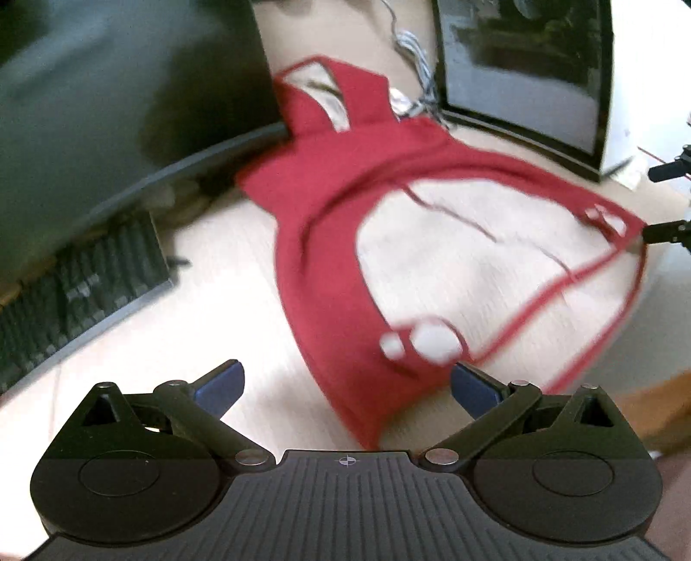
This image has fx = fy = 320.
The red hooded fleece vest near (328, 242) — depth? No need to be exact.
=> Around 287 mm.
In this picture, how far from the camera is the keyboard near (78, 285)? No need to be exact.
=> Around 267 mm.
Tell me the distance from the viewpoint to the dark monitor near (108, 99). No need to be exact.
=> Around 224 mm.
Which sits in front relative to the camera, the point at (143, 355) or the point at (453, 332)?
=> The point at (453, 332).
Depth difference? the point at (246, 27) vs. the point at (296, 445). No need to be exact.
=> Around 100 mm.
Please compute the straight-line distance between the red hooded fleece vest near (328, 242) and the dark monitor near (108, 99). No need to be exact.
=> Around 279 mm.
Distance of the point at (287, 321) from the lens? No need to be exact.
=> Around 226 mm.
